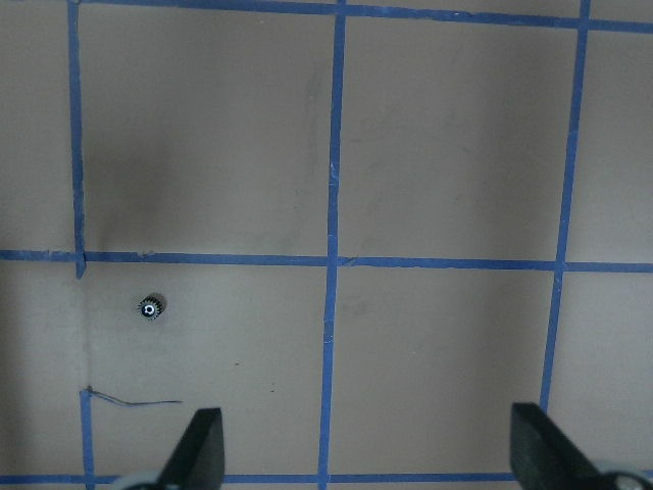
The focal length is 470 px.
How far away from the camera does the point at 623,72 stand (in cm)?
46.9

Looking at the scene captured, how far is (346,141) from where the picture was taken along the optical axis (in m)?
0.46

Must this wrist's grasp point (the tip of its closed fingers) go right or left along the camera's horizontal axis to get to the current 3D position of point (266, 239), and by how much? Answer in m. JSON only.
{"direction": "left", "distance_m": 0.073}

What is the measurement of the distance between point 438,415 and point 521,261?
187mm

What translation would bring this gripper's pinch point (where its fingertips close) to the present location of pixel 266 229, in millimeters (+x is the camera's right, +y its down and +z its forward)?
(-73, -73, 310)

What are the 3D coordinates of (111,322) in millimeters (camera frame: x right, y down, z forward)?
(-217, 77, 474)

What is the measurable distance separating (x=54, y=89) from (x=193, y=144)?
0.13 meters

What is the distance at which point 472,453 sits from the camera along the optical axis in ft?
1.71

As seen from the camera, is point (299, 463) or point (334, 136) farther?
point (299, 463)

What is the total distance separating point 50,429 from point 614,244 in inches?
24.28

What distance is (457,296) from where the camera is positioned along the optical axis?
19.42 inches

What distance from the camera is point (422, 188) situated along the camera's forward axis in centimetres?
47.4

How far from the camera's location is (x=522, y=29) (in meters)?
0.46

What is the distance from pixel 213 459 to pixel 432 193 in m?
0.38

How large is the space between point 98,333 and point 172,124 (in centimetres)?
22.1

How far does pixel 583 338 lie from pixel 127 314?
47.7 centimetres

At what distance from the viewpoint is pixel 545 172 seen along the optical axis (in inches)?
18.86

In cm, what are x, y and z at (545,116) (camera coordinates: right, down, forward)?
(21.5, -12.7, 47.1)

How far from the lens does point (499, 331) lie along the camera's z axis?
50.2 centimetres

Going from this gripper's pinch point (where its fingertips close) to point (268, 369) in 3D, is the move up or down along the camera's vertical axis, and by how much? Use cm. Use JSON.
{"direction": "down", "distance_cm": 7.1}

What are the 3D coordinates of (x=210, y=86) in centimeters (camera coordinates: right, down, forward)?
(-11.1, -14.9, 44.6)

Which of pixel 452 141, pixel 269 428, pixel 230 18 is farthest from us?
pixel 269 428

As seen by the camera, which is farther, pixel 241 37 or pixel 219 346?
pixel 219 346

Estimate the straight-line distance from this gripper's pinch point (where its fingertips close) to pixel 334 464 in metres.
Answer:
0.40

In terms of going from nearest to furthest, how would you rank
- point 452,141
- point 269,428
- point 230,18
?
point 230,18 → point 452,141 → point 269,428

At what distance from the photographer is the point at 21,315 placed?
0.47 meters
